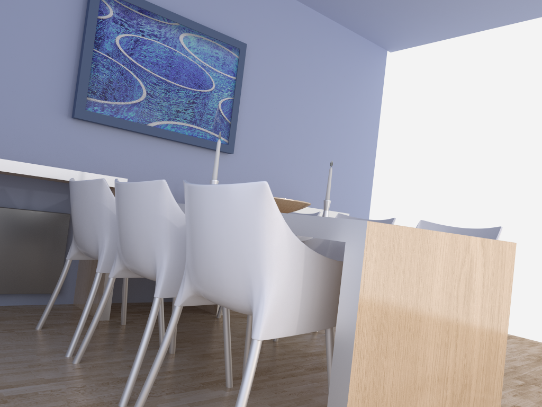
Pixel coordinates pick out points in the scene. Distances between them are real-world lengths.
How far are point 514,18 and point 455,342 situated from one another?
3552 mm

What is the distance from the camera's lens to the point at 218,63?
12.0 ft

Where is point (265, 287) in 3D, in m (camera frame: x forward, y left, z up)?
(1.29, 0.02, -0.23)

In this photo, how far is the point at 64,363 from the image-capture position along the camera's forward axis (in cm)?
195

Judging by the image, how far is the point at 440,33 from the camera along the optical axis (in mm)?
4551

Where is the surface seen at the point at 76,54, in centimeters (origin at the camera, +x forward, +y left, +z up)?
(302, 125, 95)

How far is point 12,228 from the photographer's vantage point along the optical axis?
275 centimetres

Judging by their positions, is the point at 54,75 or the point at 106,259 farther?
the point at 54,75

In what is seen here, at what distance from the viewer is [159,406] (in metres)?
1.64

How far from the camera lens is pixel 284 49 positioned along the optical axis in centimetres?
417

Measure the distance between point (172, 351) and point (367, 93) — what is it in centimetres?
360

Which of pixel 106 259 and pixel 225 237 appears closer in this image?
pixel 225 237

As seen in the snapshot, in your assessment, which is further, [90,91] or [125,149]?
[125,149]

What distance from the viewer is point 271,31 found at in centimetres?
406

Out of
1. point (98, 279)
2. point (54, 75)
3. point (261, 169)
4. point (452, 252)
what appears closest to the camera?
point (452, 252)

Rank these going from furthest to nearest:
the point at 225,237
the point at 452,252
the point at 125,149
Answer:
the point at 125,149 > the point at 452,252 > the point at 225,237

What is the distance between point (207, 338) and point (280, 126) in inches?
85.3

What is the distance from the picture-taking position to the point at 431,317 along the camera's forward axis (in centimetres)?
154

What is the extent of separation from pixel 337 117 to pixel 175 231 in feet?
10.7

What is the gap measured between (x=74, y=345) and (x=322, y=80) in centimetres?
332

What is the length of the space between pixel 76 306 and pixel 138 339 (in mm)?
819

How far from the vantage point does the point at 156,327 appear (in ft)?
8.96

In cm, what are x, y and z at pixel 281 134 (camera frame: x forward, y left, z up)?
(419, -10, 61)
